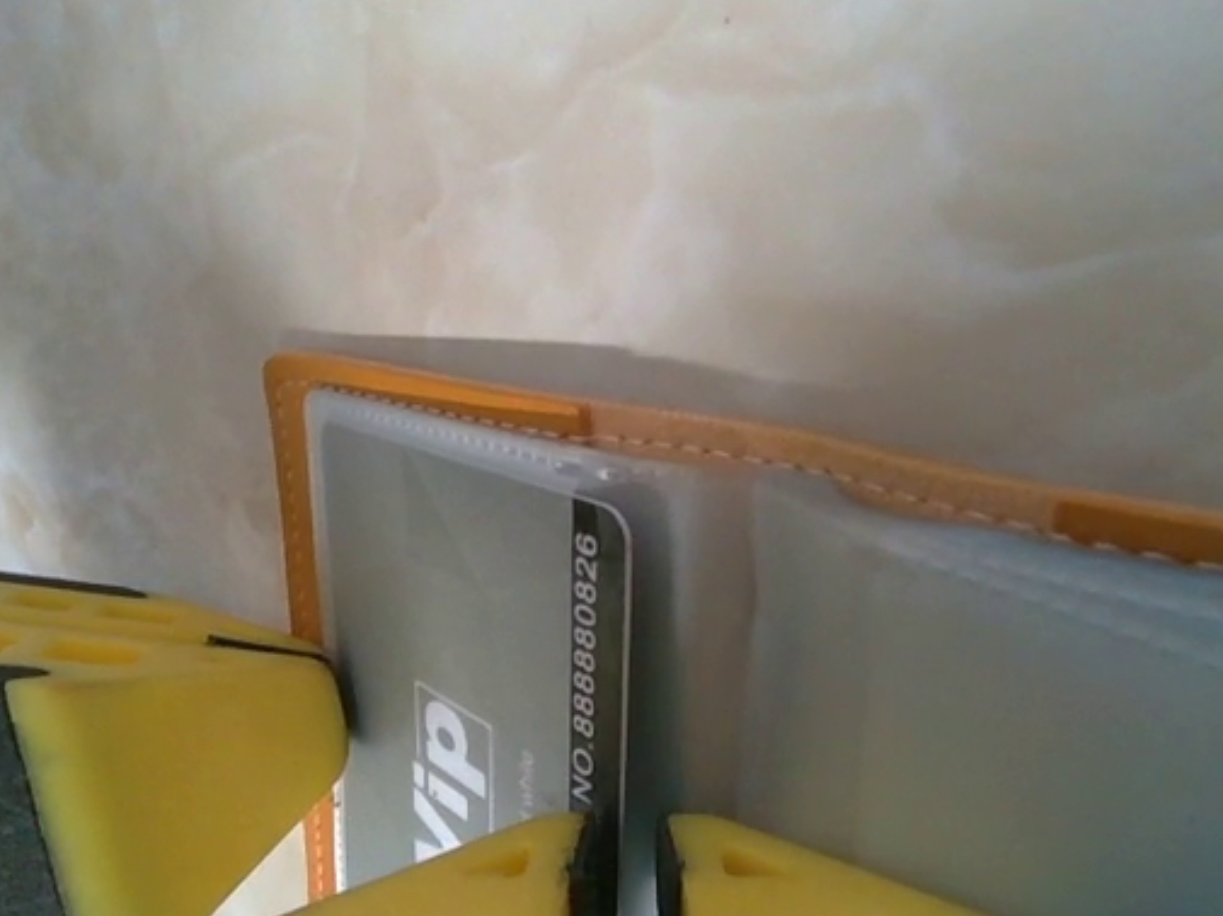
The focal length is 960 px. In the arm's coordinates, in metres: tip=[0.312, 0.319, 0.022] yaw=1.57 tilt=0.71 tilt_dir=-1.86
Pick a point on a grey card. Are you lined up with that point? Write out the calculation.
Grey card: at (456, 611)
Going straight down, the gripper lands at: (629, 860)
Error right in the picture ≈ -0.025 m
Error up in the picture ≈ 0.019 m
Picture right, in the arm's axes = (cos(yaw), sin(yaw)) = (cos(1.57), sin(1.57)) = (0.001, 1.000)
Picture up, in the arm's axes = (-sin(yaw), cos(yaw)) = (-1.000, 0.001)
Move = error right × picture right + error up × picture up = -0.025 × (0.001, 1.000) + 0.019 × (-1.000, 0.001) = (-0.019, -0.025) m
Goal = tip + move = (0.312, 0.319) + (-0.019, -0.025) = (0.293, 0.294) m
Length of the move = √((-0.019)² + (-0.025)²) = 0.031 m
Lined up (within 0.02 m)? 0.031 ≥ 0.02, so no
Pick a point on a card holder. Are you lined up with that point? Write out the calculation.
Card holder: at (296, 466)
Going straight down, the gripper lands at: (629, 860)
Error right in the picture ≈ -0.064 m
Error up in the picture ≈ 0.029 m
Picture right, in the arm's axes = (cos(yaw), sin(yaw)) = (cos(1.57), sin(1.57)) = (0.001, 1.000)
Picture up, in the arm's axes = (-sin(yaw), cos(yaw)) = (-1.000, 0.001)
Move = error right × picture right + error up × picture up = -0.064 × (0.001, 1.000) + 0.029 × (-1.000, 0.001) = (-0.029, -0.064) m
Goal = tip + move = (0.312, 0.319) + (-0.029, -0.064) = (0.283, 0.255) m
Length of the move = √((-0.029)² + (-0.064)²) = 0.070 m
Lined up (within 0.02 m)? 0.070 ≥ 0.02, so no
